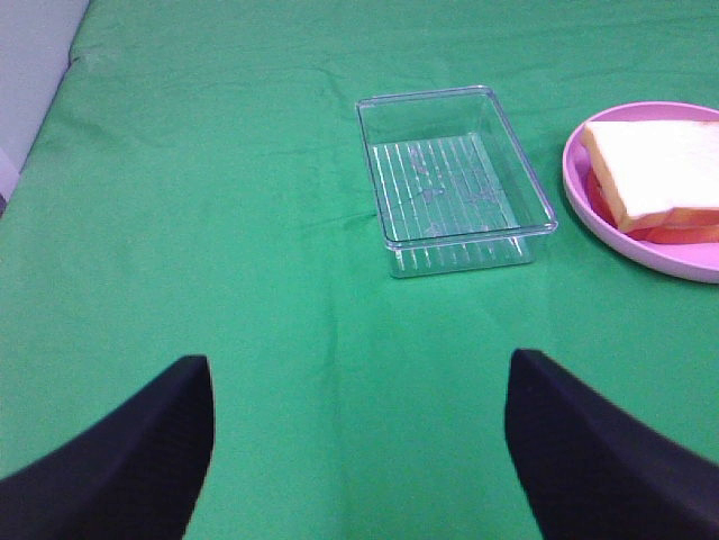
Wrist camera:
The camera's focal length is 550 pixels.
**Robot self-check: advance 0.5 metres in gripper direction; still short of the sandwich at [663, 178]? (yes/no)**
No

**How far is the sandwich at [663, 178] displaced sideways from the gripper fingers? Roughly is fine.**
Right 25 centimetres

